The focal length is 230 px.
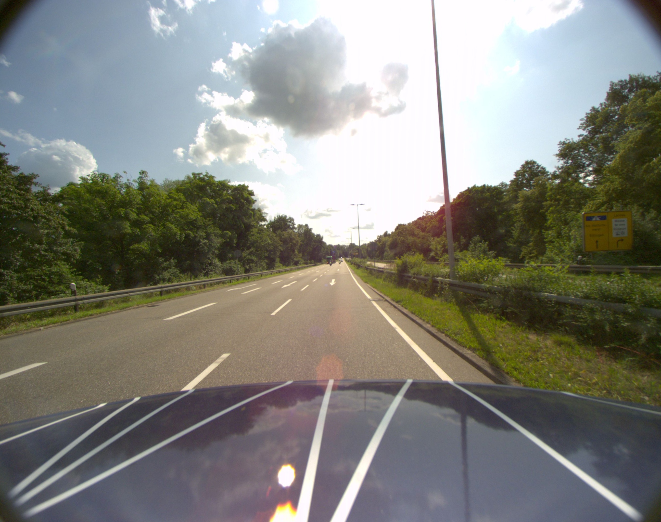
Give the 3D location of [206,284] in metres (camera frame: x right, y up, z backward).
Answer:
(-8.86, -1.46, -16.46)

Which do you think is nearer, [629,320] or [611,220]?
[629,320]

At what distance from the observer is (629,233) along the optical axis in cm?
1317

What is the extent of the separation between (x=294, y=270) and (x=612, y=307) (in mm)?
46734

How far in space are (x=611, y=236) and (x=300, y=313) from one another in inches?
708

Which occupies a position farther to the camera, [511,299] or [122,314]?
[122,314]

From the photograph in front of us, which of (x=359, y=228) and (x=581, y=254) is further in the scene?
(x=359, y=228)

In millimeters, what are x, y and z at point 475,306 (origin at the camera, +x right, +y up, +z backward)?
(3593, -1072, -5815)

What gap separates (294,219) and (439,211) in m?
43.7

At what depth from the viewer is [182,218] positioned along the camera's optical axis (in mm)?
21007

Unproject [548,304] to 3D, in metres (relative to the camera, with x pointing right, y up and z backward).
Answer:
(3.72, -0.71, -3.98)

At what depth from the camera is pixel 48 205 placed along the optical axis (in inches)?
437

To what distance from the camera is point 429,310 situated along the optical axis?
260 inches

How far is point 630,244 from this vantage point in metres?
15.2

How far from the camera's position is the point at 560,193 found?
2571cm

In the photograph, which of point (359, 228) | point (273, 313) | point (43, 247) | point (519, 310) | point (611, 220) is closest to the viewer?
point (519, 310)

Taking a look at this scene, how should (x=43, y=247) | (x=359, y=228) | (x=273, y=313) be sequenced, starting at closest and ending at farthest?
(x=273, y=313), (x=43, y=247), (x=359, y=228)

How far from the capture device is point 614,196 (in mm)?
17089

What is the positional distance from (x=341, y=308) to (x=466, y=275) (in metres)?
4.09

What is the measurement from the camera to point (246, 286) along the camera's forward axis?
19.0 metres

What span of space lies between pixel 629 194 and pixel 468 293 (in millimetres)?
21144

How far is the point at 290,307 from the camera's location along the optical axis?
877 cm

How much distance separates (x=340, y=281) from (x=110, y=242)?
58.5 ft
